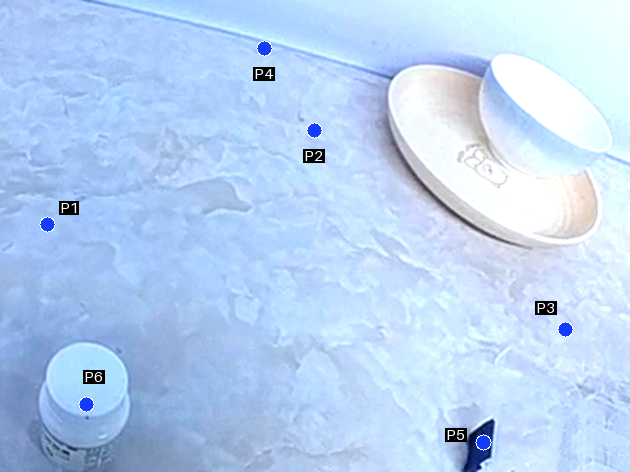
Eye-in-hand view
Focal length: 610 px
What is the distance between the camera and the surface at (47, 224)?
29.3 cm
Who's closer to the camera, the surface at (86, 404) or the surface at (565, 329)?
the surface at (86, 404)
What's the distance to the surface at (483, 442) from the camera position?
28.8 cm
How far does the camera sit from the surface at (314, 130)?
43.0 cm
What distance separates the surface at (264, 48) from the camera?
48.5 cm
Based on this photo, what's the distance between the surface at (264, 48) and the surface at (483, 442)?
34.9 cm
